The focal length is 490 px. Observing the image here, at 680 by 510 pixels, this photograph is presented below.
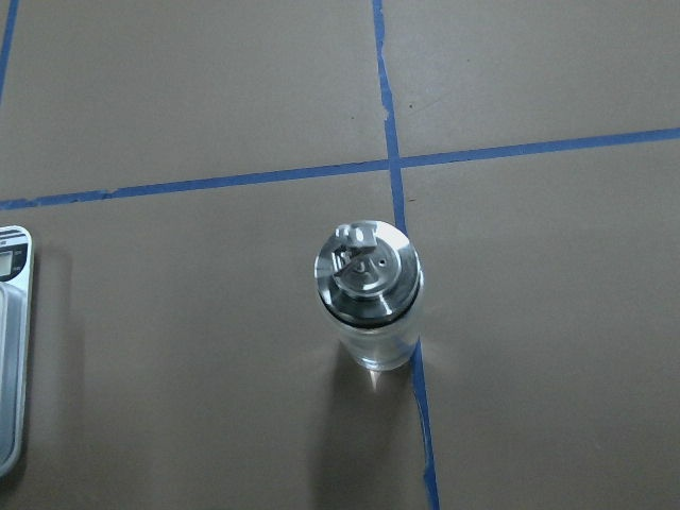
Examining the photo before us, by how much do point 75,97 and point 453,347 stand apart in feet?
1.44

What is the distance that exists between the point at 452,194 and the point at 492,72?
133mm

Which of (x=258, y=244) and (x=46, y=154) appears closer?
(x=258, y=244)

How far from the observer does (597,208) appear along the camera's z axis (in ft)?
1.35

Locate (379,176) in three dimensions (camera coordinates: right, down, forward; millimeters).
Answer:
(34, -68, 437)

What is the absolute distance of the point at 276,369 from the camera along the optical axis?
39.1 centimetres

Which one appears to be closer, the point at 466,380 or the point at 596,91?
the point at 466,380

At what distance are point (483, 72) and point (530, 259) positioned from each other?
0.612 feet

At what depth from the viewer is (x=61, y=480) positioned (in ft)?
1.24

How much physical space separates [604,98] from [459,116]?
130 millimetres

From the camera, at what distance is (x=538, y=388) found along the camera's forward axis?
14.54 inches

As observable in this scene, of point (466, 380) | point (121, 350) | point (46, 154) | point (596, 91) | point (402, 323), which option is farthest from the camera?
point (46, 154)

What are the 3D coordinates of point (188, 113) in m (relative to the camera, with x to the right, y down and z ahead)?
(-0.148, -0.136, 0.477)

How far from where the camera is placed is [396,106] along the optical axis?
1.507 ft

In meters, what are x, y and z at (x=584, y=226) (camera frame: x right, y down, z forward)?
(0.201, -0.022, 0.406)

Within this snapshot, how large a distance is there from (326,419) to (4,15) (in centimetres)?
55.7

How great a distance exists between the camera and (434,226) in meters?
0.42

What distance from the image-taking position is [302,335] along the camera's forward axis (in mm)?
398

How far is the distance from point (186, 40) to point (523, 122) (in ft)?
1.13

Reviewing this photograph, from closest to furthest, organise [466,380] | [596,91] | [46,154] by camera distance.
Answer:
[466,380] → [596,91] → [46,154]

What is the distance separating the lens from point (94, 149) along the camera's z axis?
47.4 cm

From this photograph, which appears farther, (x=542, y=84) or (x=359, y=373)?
(x=542, y=84)

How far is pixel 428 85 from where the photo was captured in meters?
0.46
